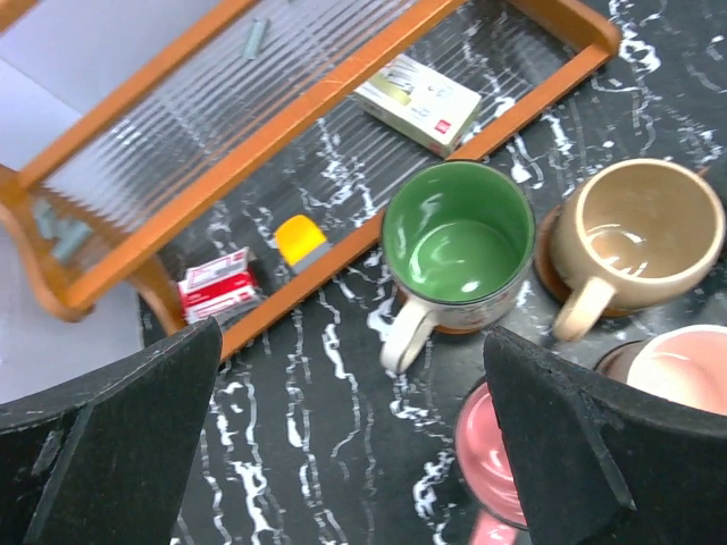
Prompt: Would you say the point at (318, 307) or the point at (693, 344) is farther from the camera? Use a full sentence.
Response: From the camera's viewpoint, the farther of the point at (318, 307) and the point at (693, 344) is the point at (318, 307).

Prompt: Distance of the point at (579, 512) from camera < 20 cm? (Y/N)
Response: Y

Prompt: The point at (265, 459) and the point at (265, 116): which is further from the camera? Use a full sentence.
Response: Of the point at (265, 459) and the point at (265, 116), the camera is farther from the point at (265, 459).

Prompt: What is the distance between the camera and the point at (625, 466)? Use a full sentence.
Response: As far as I can tell, the point at (625, 466) is 6.9 cm from the camera.

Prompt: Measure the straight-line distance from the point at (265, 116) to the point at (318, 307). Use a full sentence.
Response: The segment joining the point at (265, 116) and the point at (318, 307) has a length of 18.8 cm.

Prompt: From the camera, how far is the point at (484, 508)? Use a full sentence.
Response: The camera's distance to the point at (484, 508) comes out to 24.2 cm.

